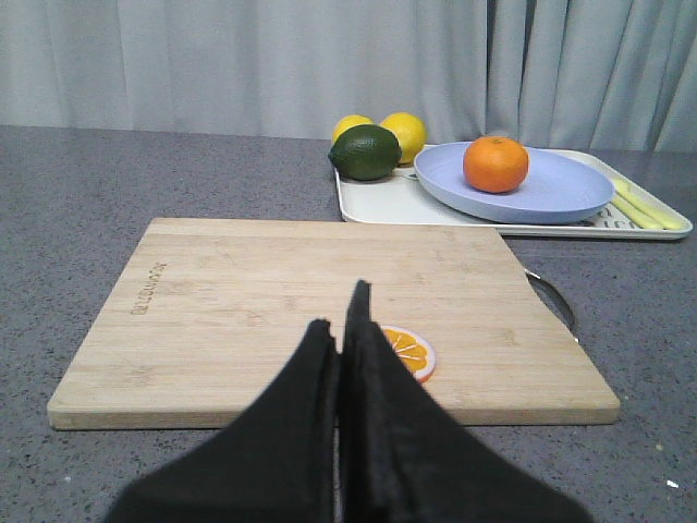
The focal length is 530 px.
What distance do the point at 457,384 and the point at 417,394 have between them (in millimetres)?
260

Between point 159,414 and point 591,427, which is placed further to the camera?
point 591,427

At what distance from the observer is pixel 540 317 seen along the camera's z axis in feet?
1.309

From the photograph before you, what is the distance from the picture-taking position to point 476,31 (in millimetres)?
745

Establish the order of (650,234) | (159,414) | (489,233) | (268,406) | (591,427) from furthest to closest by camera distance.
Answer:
1. (650,234)
2. (489,233)
3. (591,427)
4. (159,414)
5. (268,406)

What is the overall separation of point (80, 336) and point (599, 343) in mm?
373

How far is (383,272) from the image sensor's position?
1.443 ft

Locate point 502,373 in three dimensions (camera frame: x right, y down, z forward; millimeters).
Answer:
(97, 86, 341)

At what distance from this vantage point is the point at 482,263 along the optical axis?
1.533 ft

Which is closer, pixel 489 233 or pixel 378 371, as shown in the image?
pixel 378 371

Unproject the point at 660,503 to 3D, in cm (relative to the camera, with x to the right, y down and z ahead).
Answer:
(16.3, 13.9, 28.0)

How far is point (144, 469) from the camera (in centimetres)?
28.0

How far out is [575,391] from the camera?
331 mm

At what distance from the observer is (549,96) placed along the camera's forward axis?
32.11 inches

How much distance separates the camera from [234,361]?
0.333 meters

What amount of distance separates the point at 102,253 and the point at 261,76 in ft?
1.284

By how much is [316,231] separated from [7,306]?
0.249m

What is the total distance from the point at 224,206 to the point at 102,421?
0.308m

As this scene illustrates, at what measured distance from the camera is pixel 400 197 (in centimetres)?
62.6

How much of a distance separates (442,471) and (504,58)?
0.797 m

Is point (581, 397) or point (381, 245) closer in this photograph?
point (581, 397)

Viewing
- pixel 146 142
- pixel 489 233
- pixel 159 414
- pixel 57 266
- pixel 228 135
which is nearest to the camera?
pixel 159 414

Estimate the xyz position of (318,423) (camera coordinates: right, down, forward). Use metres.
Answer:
(-0.005, 0.027, 0.079)
